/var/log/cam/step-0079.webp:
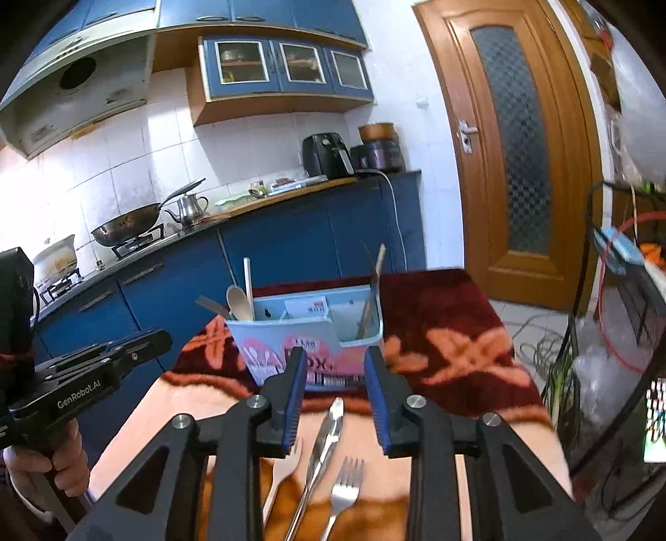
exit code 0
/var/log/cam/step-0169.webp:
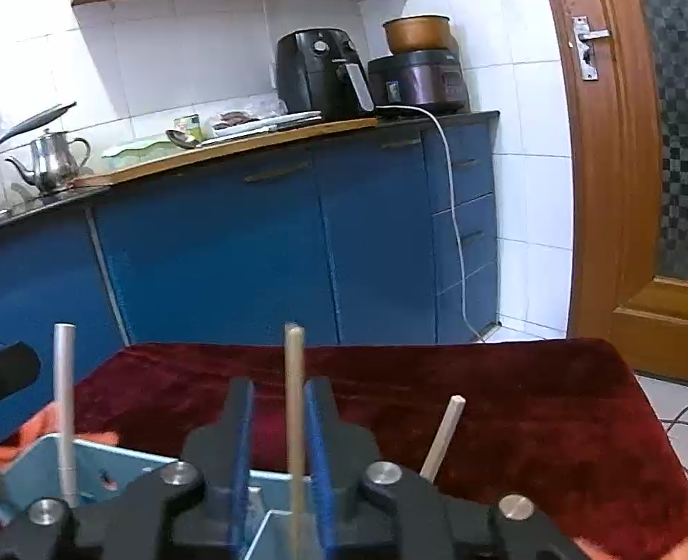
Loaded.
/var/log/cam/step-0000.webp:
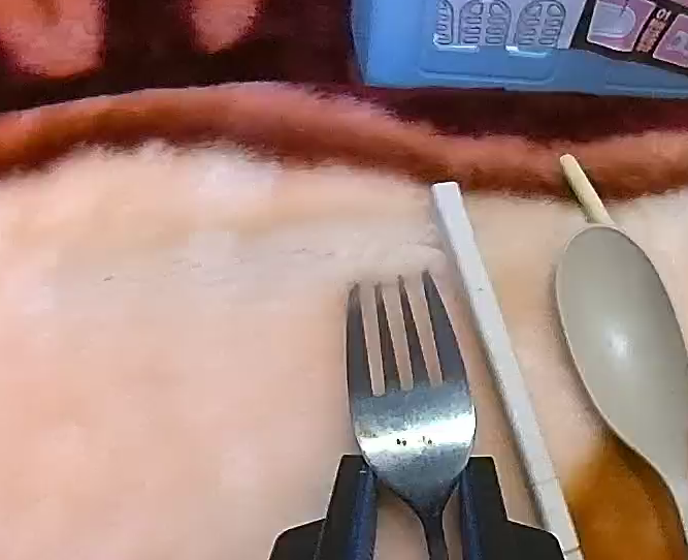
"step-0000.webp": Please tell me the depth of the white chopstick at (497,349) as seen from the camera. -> Somewhere near 13.5 cm.
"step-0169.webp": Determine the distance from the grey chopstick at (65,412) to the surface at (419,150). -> It comes to 107.9 cm.
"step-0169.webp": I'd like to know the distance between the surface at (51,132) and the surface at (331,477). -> It's about 118.7 cm.
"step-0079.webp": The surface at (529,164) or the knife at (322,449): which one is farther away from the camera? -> I think the surface at (529,164).
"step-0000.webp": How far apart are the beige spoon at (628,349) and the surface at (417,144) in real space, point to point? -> Somewhere around 7.7 cm.
